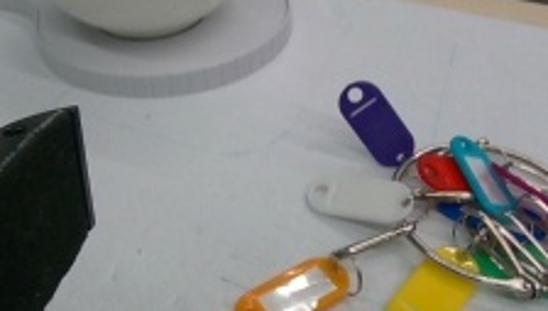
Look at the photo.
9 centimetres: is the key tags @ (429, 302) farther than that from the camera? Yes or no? yes
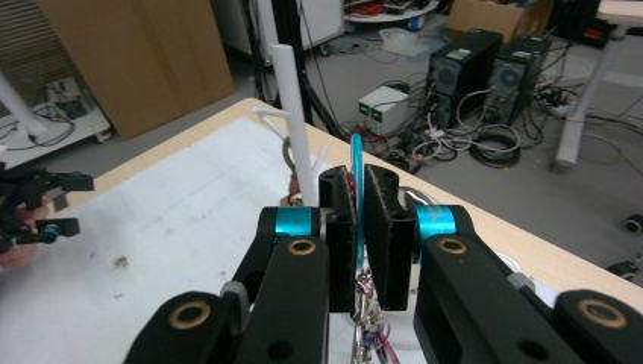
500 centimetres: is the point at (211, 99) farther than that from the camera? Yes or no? no
